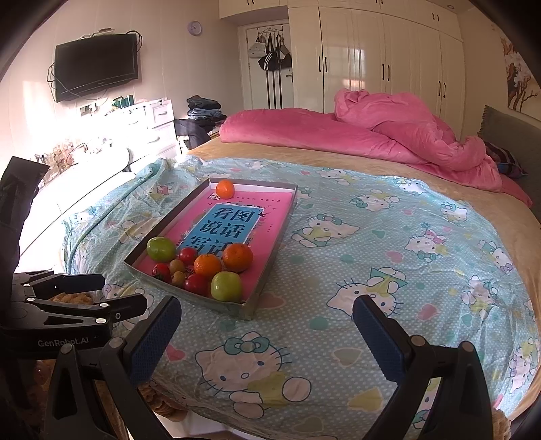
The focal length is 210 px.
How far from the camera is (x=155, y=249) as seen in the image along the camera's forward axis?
29.4 centimetres

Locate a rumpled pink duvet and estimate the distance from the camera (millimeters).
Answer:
(388, 135), 694 millimeters

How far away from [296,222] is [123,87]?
187.5 centimetres

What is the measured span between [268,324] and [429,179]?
74.9 centimetres

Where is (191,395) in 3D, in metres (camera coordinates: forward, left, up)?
(0.185, 0.093, -0.191)

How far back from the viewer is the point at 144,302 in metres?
0.146

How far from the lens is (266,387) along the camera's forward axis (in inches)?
6.97

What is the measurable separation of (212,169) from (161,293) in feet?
1.489

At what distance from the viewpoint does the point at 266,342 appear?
21.7 centimetres

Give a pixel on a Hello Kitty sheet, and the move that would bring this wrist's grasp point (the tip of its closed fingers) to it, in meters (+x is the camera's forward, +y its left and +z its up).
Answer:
(372,270), offset (0.162, -0.160, -0.016)

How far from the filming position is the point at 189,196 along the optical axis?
17.03 inches

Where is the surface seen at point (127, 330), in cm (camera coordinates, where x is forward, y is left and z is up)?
(22.9, 20.6, -13.7)

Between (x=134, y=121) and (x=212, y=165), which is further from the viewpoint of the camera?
(x=134, y=121)

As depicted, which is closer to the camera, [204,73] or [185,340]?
[185,340]

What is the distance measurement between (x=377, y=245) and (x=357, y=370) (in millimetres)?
224

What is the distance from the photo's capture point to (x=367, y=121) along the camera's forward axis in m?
0.774

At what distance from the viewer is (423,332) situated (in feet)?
0.628

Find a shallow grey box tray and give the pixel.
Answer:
(260,274)

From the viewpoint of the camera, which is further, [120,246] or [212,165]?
[212,165]

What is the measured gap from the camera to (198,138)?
1.560 m
